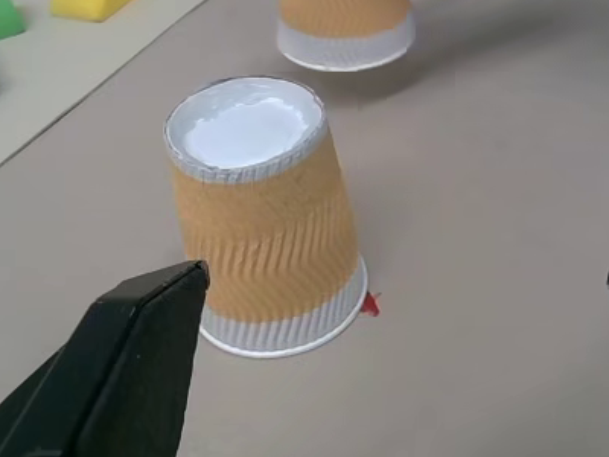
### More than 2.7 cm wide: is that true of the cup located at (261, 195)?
yes

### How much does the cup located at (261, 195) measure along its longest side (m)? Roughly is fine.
about 0.10 m

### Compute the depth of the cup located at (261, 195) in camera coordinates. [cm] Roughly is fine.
about 18 cm

